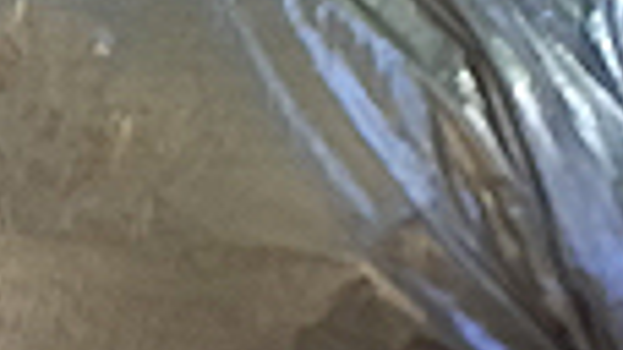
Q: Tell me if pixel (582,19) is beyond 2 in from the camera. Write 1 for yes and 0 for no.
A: 1
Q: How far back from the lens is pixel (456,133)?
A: Maybe 4.8 in.
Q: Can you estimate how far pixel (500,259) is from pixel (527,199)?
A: Straight line: 0.6 in.
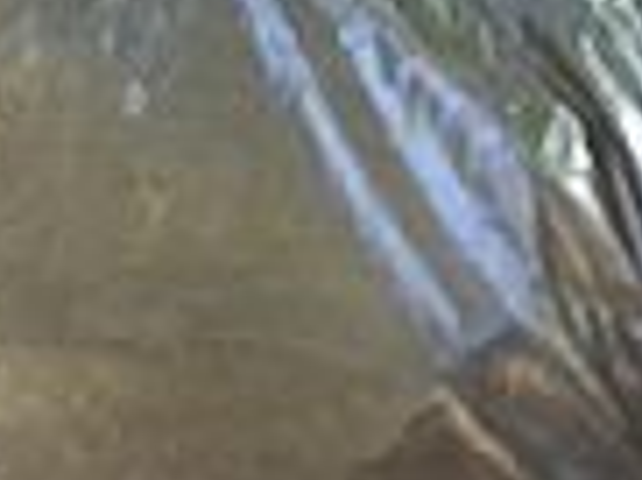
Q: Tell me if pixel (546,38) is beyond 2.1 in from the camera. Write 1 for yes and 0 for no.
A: 1
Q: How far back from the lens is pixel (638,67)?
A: Maybe 4.5 in.
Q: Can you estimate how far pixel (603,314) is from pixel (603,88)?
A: Straight line: 1.6 in.
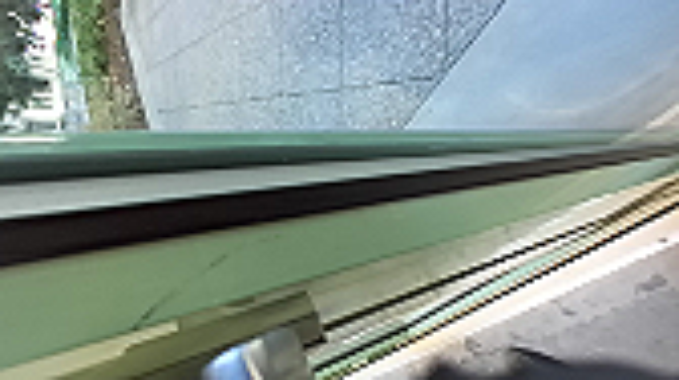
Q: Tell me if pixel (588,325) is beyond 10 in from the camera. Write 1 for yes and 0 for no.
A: 1
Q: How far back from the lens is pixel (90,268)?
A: Maybe 4.8 in.
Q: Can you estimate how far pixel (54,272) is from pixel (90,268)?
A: Straight line: 0.4 in.
